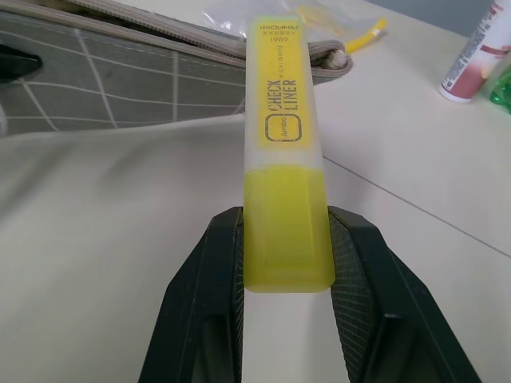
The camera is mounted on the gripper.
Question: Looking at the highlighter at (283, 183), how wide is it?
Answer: Around 2.5 centimetres.

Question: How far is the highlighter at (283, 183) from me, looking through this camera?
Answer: Around 9.7 centimetres.

